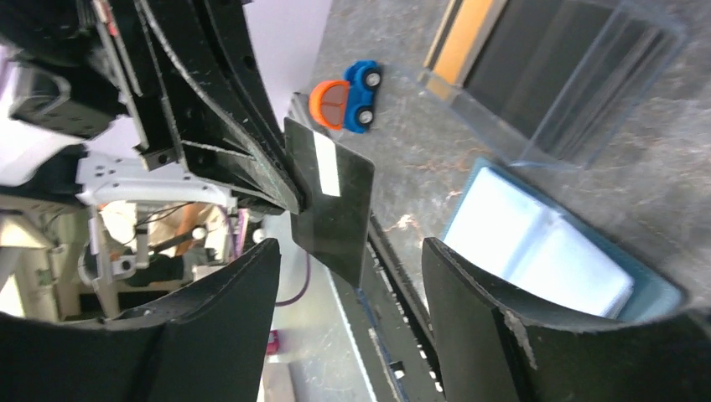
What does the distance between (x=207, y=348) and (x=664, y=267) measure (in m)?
0.227

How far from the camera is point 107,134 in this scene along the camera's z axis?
72.9 cm

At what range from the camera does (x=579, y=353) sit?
47 mm

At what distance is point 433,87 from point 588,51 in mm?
161

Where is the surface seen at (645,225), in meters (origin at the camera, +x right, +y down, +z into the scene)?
(0.162, 0.013, 0.199)

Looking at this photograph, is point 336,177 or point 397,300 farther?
point 397,300

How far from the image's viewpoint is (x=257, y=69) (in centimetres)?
19.3

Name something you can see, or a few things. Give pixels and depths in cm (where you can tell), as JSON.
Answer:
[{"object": "orange card", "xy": [460, 38], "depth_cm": 32.7}, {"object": "clear plastic tray", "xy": [587, 100]}]

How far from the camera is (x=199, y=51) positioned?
0.573 ft

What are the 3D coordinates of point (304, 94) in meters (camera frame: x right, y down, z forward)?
(-0.107, -0.237, 0.793)

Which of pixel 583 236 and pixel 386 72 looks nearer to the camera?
pixel 583 236

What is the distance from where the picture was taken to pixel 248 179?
7.99 inches

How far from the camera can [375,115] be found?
48.3 cm

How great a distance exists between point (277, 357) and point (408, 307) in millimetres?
511

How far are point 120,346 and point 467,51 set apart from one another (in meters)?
0.342

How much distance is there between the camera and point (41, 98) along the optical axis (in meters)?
0.260

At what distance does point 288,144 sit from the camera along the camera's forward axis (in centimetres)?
18.0

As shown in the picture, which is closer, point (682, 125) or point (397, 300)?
point (682, 125)
